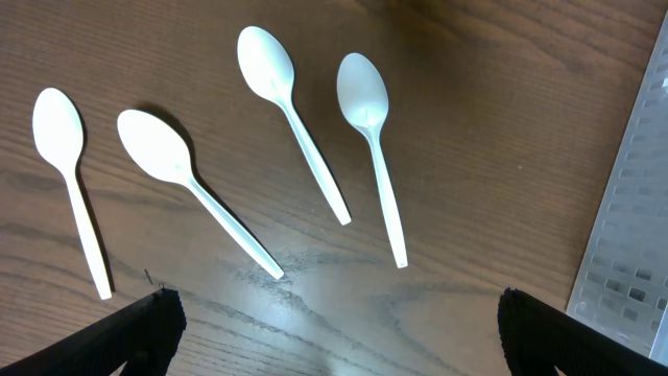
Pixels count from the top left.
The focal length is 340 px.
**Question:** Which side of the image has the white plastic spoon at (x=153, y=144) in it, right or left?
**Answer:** left

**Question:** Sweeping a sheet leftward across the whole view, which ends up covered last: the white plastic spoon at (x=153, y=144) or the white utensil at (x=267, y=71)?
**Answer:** the white plastic spoon

